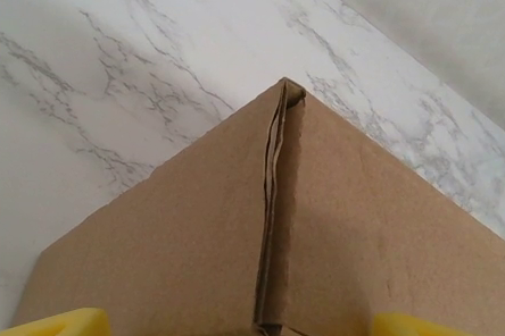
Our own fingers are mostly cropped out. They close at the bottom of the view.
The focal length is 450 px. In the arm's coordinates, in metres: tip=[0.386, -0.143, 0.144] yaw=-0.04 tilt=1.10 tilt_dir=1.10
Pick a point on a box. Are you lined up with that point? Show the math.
Box: at (329, 220)
Where the gripper would land if lowered straight down: (240, 334)
Error right in the picture: about 0.003 m
Error up in the picture: about 0.020 m
Picture right, in the arm's axes = (cos(yaw), sin(yaw)) = (cos(-0.04), sin(-0.04)) = (0.999, -0.040)
Picture up, in the arm's axes = (-sin(yaw), cos(yaw)) = (0.040, 0.999)
Move = error right * picture right + error up * picture up = 0.003 * (0.999, -0.040) + 0.020 * (0.040, 0.999) = (0.004, 0.020) m
New position = tip + move = (0.386, -0.143) + (0.004, 0.020) = (0.390, -0.123) m
Distance to move = sqrt(0.004^2 + 0.020^2) = 0.02040 m
Lined up (within 0.02 m)? 0.02040 >= 0.02, so no
